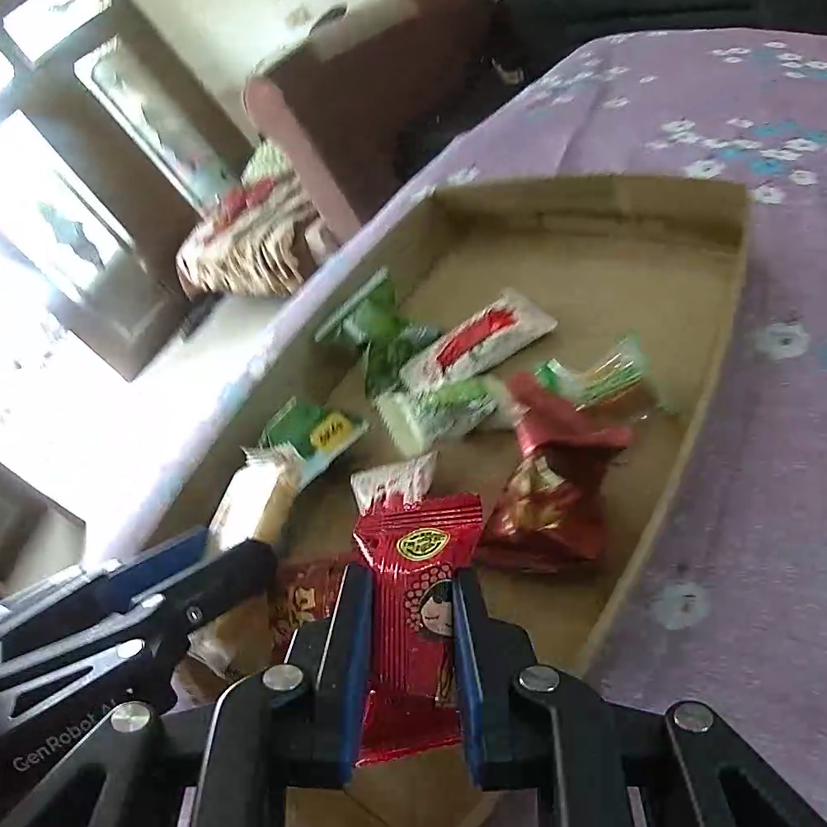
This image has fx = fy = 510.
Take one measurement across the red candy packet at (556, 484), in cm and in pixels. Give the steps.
Physical span ≈ 5.6 cm
Endpoints: (540, 572), (571, 404)
Span in the image = √((571 − 540)² + (572 − 404)²) = 171 px
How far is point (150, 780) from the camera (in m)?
0.058
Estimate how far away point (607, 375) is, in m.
0.173
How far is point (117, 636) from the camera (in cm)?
11.7
